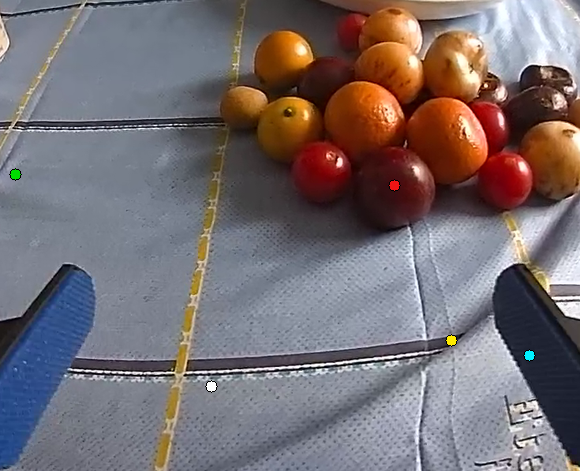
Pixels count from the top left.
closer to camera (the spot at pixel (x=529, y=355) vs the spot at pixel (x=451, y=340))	The spot at pixel (x=529, y=355).
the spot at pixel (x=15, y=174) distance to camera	26.8 cm.
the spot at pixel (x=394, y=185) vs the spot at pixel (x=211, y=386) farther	The spot at pixel (x=394, y=185).
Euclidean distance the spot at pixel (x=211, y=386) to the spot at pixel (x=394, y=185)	12.0 cm.
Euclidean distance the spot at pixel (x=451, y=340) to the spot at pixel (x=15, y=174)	26.1 cm.
